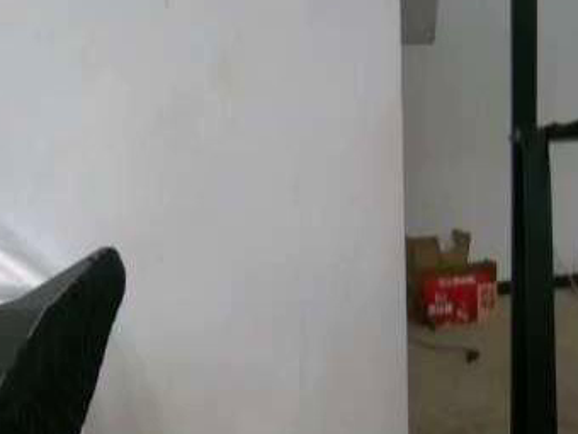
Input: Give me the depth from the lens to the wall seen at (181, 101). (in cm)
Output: 57 centimeters.
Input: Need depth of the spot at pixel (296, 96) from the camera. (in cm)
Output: 59 centimeters.
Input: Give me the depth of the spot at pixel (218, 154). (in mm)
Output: 580 millimeters.
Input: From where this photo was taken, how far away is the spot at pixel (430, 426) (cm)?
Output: 151 centimeters.
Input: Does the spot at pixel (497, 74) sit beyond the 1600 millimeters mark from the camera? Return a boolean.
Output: True
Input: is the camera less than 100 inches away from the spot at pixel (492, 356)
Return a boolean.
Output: True
